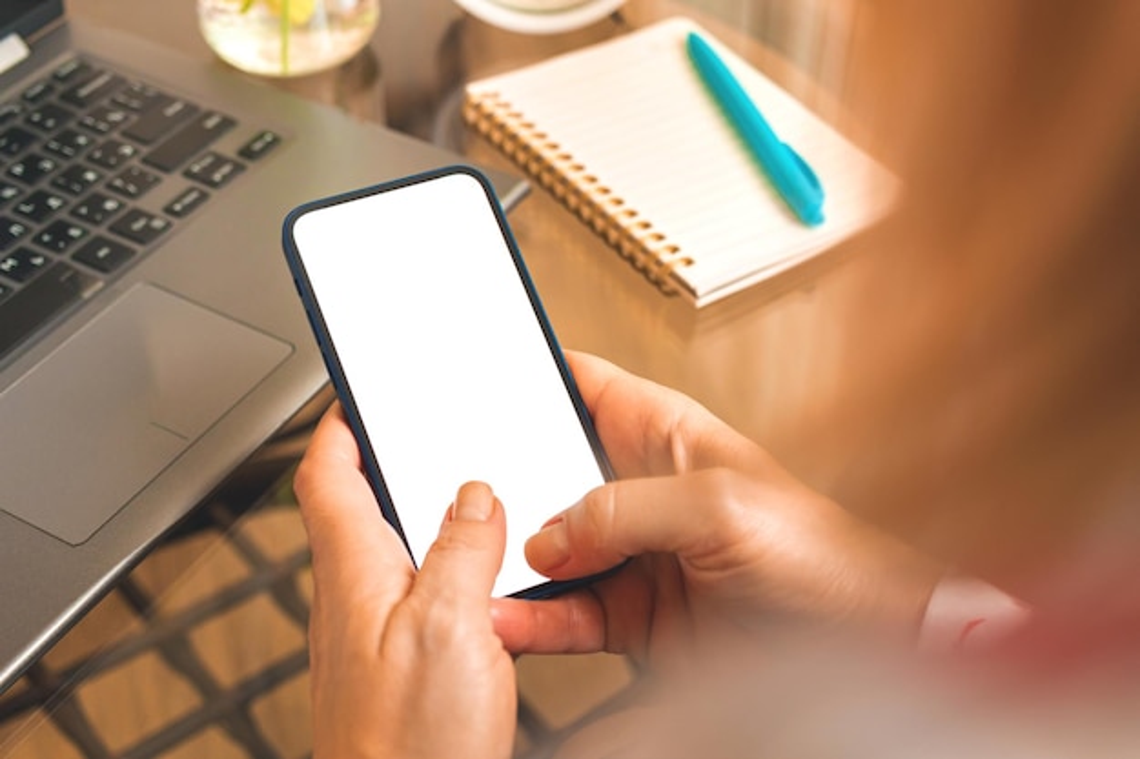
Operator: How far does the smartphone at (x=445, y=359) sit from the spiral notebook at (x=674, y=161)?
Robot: 19.5 cm
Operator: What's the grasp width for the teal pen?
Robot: 1.2 cm
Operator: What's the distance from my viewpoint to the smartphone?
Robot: 67.4 cm
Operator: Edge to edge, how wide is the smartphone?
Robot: 7.8 cm
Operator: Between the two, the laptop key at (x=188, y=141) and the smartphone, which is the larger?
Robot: the smartphone
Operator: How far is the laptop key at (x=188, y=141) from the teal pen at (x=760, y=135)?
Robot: 24.5 cm
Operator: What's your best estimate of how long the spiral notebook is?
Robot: 17.9 cm
